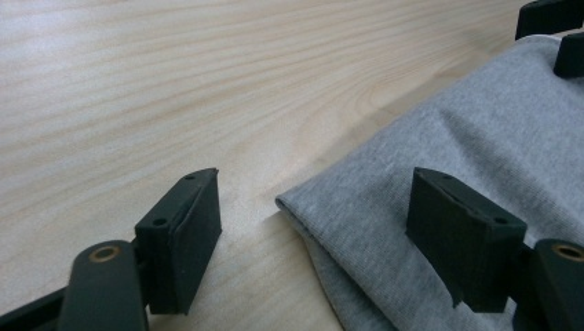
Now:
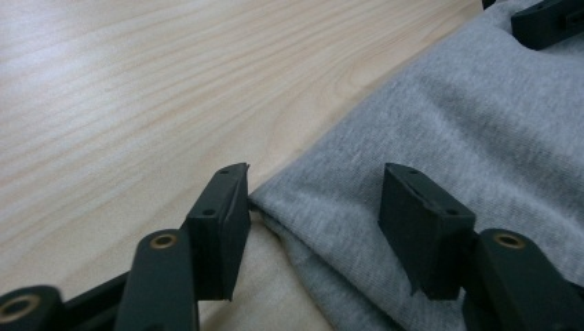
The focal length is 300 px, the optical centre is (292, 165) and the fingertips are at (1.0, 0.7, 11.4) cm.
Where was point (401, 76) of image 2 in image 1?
[429, 106]
